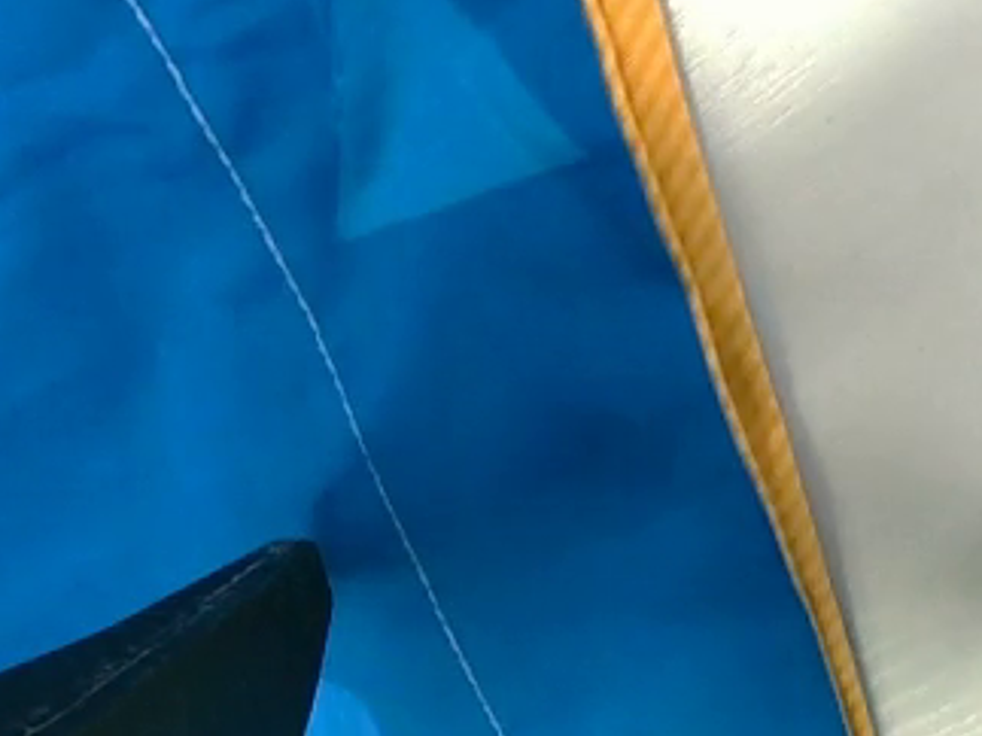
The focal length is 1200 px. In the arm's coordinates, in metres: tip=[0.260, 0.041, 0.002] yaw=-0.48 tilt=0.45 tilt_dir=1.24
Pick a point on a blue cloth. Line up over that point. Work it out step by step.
Blue cloth: at (156, 135)
Spot straight below the gripper: (662, 567)
Offset right in the image ≈ -0.056 m
Offset up in the image ≈ 0.054 m
Image right, in the arm's axes = (cos(yaw), sin(yaw)) = (cos(-0.48), sin(-0.48)) = (0.887, -0.462)
Image up, in the arm's axes = (-sin(yaw), cos(yaw)) = (0.462, 0.887)
Move = offset right × image right + offset up × image up = -0.056 × (0.887, -0.462) + 0.054 × (0.462, 0.887) = (-0.025, 0.074) m
New position = tip + move = (0.260, 0.041) + (-0.025, 0.074) = (0.235, 0.115) m
Distance to move = √((-0.025)² + 0.074²) = 0.078 m
Lined up before the move (within 0.02 m)? 0.078 ≥ 0.02, so no
